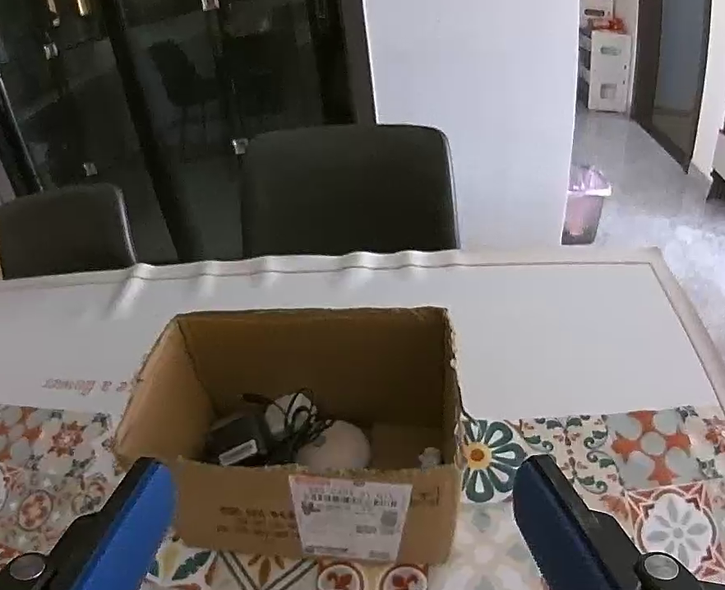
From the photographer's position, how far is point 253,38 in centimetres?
140.0

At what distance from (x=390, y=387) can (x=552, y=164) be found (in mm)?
1295

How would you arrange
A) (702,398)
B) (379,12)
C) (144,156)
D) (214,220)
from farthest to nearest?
(214,220) > (144,156) > (379,12) > (702,398)

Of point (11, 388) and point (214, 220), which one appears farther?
point (214, 220)

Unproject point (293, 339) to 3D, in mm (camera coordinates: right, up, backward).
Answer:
(-57, -37, -418)

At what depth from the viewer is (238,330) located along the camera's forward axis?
41.7cm

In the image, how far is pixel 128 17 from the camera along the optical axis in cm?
134.1

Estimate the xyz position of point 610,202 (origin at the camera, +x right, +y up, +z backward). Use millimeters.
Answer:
(1218, 470, -2260)

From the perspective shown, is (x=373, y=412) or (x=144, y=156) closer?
(x=373, y=412)

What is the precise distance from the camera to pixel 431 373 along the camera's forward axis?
430mm

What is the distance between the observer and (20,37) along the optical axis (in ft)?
4.546

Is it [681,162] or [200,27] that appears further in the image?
[681,162]

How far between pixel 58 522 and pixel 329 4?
1404mm

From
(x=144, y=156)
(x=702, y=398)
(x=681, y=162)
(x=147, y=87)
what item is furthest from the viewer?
(x=681, y=162)

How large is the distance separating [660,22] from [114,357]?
3.723 metres

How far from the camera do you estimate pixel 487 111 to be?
1.402m

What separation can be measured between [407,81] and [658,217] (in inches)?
59.54

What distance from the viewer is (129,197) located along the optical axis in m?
1.812

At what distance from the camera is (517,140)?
145.1cm

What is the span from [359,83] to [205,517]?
4.221 feet

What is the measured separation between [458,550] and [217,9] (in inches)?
60.85

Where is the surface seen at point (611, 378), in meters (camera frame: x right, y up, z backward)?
(0.275, -0.088, -0.506)

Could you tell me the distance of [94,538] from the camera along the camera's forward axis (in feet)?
0.270
